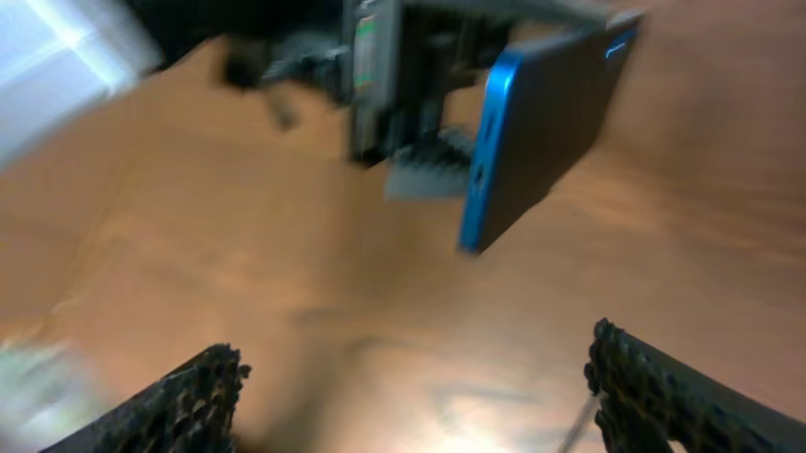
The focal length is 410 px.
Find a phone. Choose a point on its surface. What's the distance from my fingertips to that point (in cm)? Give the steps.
Where the fingertips would meet: at (398, 374), depth ≈ 9.5 cm
Phone: at (556, 74), depth ≈ 13.9 cm
Forward = object depth − fingertip depth = 13.9 − 9.5 = 4.4 cm
Right of the fingertips ≈ 5.4 cm
Down from the fingertips ≈ -8.6 cm
Distance = √(forward² + right² + down²) = √(4.4² + 5.4² + (-8.6)²) = 11.1 cm
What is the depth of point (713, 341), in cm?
33.2
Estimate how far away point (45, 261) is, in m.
0.689
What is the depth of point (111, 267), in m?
0.732
